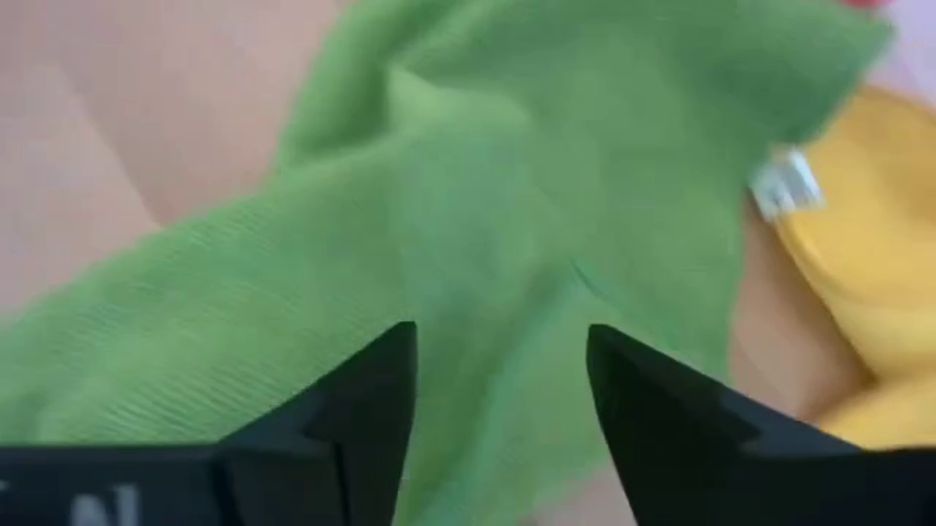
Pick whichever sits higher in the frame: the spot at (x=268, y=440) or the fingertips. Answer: the fingertips
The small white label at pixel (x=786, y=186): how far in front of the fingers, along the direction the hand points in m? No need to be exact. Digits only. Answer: 0.07
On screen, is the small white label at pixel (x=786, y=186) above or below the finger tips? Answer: above
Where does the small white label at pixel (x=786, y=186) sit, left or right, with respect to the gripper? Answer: right
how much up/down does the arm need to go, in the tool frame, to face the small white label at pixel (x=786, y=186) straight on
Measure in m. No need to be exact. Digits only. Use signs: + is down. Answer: -0.02
